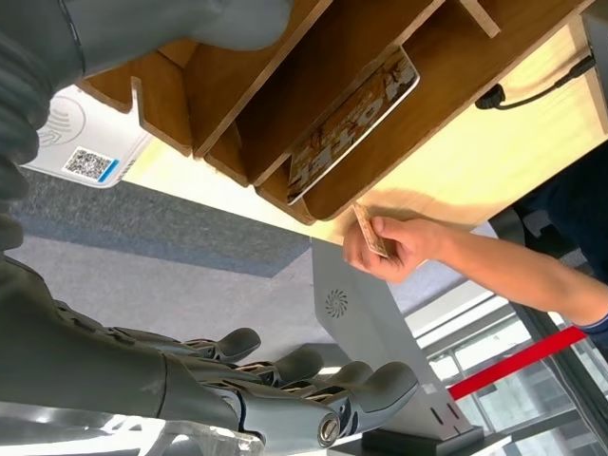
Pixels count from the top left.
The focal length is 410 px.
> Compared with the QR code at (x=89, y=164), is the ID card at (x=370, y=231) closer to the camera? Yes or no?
no
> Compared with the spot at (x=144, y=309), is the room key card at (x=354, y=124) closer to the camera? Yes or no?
yes
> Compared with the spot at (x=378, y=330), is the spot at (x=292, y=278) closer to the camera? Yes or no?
no
